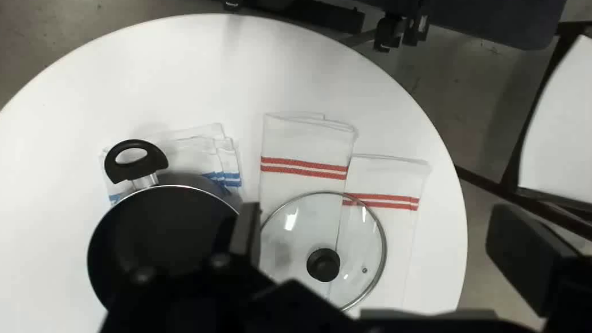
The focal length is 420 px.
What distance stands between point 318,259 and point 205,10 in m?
0.99

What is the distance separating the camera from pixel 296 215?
0.73 meters

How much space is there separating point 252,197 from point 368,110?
0.821 ft

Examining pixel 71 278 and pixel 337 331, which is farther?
pixel 71 278

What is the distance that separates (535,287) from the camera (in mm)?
132

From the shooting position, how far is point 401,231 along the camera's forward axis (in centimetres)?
76.7

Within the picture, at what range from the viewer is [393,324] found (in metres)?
0.09

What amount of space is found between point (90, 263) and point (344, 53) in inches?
20.24

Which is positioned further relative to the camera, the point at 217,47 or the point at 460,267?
the point at 460,267

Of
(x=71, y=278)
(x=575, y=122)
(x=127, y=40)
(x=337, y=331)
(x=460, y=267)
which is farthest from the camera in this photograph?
(x=575, y=122)

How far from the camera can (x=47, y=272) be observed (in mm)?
716

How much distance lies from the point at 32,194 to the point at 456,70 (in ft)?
4.64

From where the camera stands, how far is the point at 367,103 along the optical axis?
0.71 m

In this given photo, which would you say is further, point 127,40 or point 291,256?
point 291,256

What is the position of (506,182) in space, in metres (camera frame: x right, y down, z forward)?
(0.611, 0.046, 1.219)

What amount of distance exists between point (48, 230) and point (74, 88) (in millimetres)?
243

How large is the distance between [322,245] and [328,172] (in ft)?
0.44

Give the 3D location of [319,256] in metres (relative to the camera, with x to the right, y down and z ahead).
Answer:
(0.042, 0.161, 0.742)

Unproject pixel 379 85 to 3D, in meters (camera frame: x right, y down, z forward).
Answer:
(0.140, -0.136, 0.706)

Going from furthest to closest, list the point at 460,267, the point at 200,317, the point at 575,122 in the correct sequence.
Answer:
the point at 575,122 → the point at 460,267 → the point at 200,317

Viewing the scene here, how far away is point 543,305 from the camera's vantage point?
12.8 cm

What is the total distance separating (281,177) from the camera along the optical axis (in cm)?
71.8

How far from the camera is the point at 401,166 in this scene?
73.6 centimetres
